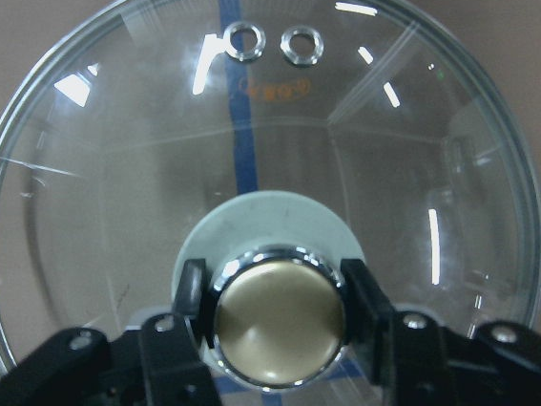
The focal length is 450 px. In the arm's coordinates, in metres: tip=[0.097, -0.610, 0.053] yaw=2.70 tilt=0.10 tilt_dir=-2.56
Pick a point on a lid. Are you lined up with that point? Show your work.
Lid: at (223, 83)
Where the gripper would land: (275, 283)
Offset right in the image ≈ -0.018 m
Offset up in the image ≈ 0.075 m
Image right, in the arm's axes = (cos(yaw), sin(yaw)) = (cos(2.70), sin(2.70)) = (-0.904, 0.427)
Image up, in the arm's axes = (-sin(yaw), cos(yaw)) = (-0.427, -0.904)
Move = offset right * image right + offset up * image up = -0.018 * (-0.904, 0.427) + 0.075 * (-0.427, -0.904) = (-0.016, -0.075) m
Goal = tip + move = (0.097, -0.610) + (-0.016, -0.075) = (0.081, -0.685) m
Length of the move = sqrt((-0.016)^2 + (-0.075)^2) = 0.077 m
Lined up (within 0.02 m)? 0.077 >= 0.02, so no
